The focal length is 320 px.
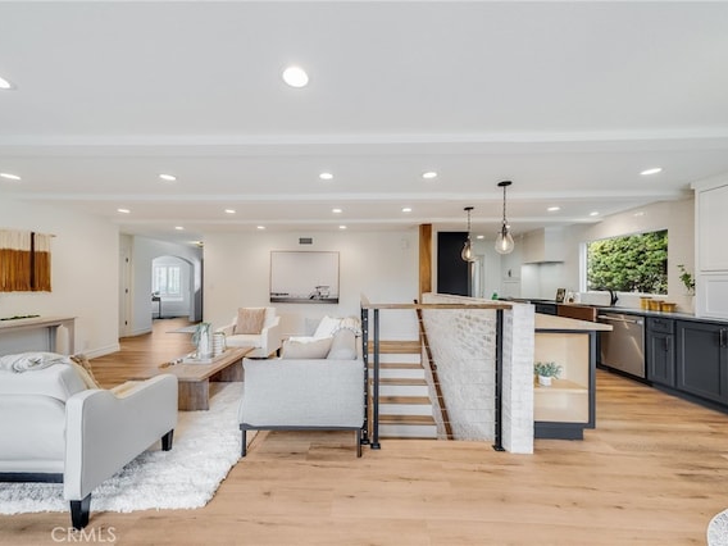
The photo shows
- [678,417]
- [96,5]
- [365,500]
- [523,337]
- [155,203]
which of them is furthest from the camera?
[155,203]

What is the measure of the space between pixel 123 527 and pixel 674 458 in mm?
3840

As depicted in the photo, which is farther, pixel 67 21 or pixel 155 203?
pixel 155 203

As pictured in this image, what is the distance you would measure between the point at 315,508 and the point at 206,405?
1.97 m

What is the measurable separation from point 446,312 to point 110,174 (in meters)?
4.40

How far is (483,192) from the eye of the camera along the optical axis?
4.27 meters

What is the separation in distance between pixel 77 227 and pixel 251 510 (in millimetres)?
5951

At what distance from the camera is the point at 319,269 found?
761 centimetres

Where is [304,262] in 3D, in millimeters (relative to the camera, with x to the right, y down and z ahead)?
(-1436, -257, 7615)

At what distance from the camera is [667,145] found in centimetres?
269

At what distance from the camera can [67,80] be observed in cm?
192

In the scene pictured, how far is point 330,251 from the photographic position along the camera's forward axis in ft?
25.1

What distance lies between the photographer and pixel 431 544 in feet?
5.45

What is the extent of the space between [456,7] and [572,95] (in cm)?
114

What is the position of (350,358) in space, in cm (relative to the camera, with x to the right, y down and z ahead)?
(-11, 70, 261)

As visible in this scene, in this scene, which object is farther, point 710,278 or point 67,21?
point 710,278

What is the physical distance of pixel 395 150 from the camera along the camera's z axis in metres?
2.74

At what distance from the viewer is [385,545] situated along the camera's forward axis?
1.65 metres

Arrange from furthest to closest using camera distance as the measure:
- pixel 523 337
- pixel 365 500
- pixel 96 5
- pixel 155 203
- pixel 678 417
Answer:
pixel 155 203
pixel 678 417
pixel 523 337
pixel 365 500
pixel 96 5

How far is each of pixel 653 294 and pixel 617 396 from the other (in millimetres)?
2214

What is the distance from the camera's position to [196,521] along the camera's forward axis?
179cm

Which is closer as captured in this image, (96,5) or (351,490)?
(96,5)

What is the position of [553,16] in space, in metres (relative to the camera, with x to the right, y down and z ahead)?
(0.86, -1.17, 1.46)
